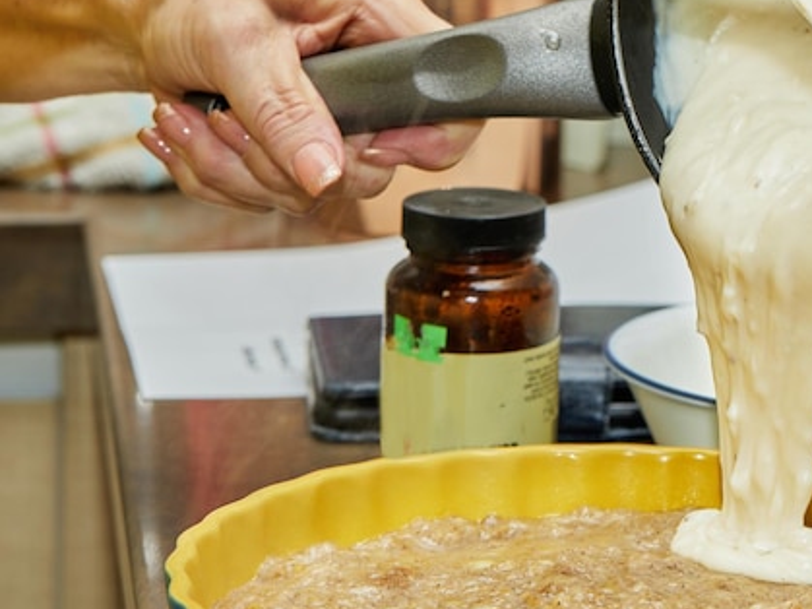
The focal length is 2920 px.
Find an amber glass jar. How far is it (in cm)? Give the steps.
Pixel: (469, 326)
Edge pixels: (462, 447), (481, 189)
Apparent size = √((481 − 462)² + (447 − 189)²) = 259 px
Actual size ≈ 9.3 cm
Distance = focal length × actual size ÷ apparent size = 2920 × 9.3 ÷ 259 = 104.8 cm
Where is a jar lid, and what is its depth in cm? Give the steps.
Pixel: (471, 222)
Edge pixels: (402, 224), (543, 218)
Apparent size = √((543 − 402)² + (224 − 218)²) = 141 px
Actual size ≈ 5.1 cm
Distance = focal length × actual size ÷ apparent size = 2920 × 5.1 ÷ 141 = 105.6 cm
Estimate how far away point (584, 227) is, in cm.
145.7
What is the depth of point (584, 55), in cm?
99.1
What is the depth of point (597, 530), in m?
0.98
